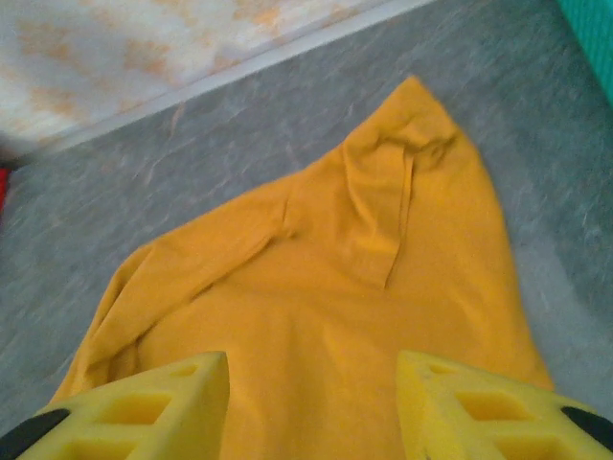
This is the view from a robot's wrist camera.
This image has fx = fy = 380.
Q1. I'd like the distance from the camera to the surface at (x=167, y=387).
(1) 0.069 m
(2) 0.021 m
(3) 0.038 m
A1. 1

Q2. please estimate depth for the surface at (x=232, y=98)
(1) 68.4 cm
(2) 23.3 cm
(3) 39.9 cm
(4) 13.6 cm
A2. 3

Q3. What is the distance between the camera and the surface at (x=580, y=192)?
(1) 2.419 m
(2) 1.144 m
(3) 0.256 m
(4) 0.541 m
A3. 3

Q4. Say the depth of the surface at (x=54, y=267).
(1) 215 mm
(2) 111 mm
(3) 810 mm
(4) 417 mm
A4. 4

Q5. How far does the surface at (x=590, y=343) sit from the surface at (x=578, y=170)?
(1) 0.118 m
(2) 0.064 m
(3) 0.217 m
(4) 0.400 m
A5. 1

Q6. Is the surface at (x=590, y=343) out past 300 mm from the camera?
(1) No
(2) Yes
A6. 1

